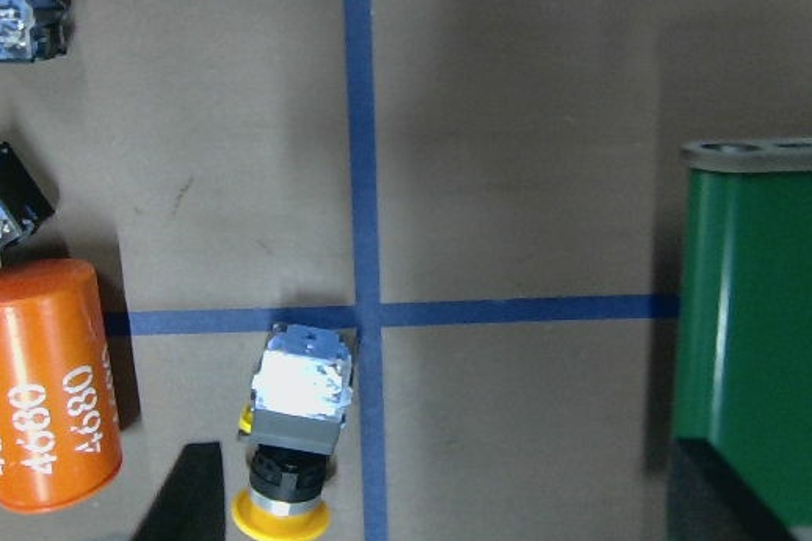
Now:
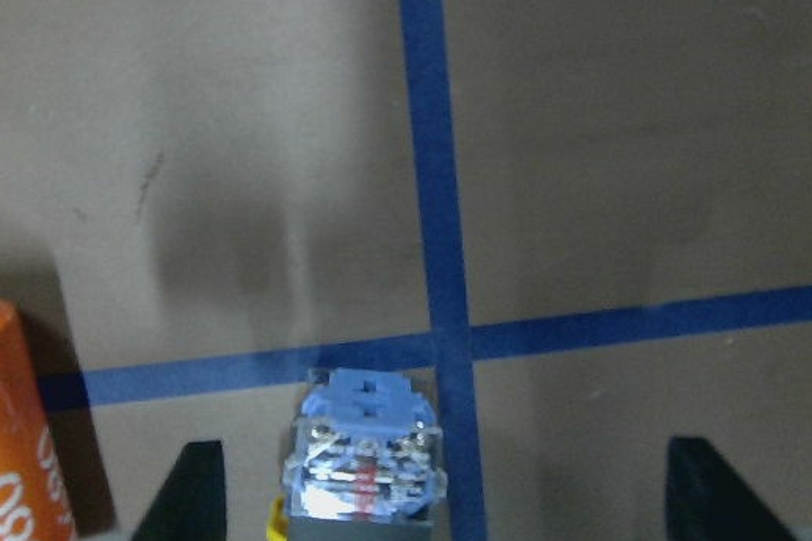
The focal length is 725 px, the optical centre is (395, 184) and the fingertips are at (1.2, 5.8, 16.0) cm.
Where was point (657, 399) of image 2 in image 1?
[500, 362]
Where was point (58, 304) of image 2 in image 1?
[118, 267]
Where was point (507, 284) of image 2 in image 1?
[406, 279]
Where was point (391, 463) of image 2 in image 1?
[319, 381]
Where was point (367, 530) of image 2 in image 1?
[301, 422]
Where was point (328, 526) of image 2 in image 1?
[276, 416]
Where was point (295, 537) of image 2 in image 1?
[256, 422]
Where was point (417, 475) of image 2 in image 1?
[335, 390]
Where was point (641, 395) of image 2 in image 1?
[490, 358]
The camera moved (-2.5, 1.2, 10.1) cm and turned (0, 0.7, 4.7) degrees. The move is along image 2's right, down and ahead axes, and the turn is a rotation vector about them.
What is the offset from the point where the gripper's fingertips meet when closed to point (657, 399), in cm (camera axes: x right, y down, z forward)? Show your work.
Match in image 1: (500, 362)
Lens distortion: small
Corrected for the turn = (500, 362) rotated by (0, -0.7, -4.7) degrees = (505, 353)
Shift in x = 505 - 657 = -152 px
Pixels from centre = 505 - 395 = 110 px
Depth = (focal length × move right - pixels from centre × move ahead) / shift = (725 × (-2.5) - 110 × 10.1) / (-152) = (-1812.5 - 1111) / (-152) = -2923.5 / (-152) = 19.2 cm
Right of the camera = (x - centre x) × depth / focal length = (657 - 395) × 19.2 / 725 = 6.9 cm
Down from the camera = (y - centre y) × depth / focal length = (399 - 184) × 19.2 / 725 = 5.7 cm
From the fingertips = (right, down, depth) - fingertips = (6.9, 5.7, 19.2) - (1.2, 5.8, 16.0) = (5.7, -0.1, 3.2) cm
Would closing now pinch that exact spot? no
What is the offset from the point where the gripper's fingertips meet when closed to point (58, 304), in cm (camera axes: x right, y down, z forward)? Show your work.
Match in image 1: (118, 267)
Lens distortion: small
Corrected for the turn = (118, 267) rotated by (0, -0.7, -4.7) degrees = (116, 290)
Shift in x = 116 - 58 = 58 px
Pixels from centre = 116 - 395 = -279 px
Depth = (focal length × move right - pixels from centre × move ahead) / shift = (725 × (-2.5) - (-279) × 10.1) / 58 = (-1812.5 - (-2817.9)) / 58 = 1005.4 / 58 = 17.3 cm
Right of the camera = (x - centre x) × depth / focal length = (58 - 395) × 17.3 / 725 = -8.0 cm
Down from the camera = (y - centre y) × depth / focal length = (304 - 184) × 17.3 / 725 = 2.9 cm
From the fingertips = (right, down, depth) - fingertips = (-8.0, 2.9, 17.3) - (1.2, 5.8, 16.0) = (-9.2, -2.9, 1.3) cm
Would closing now pinch that exact spot? no
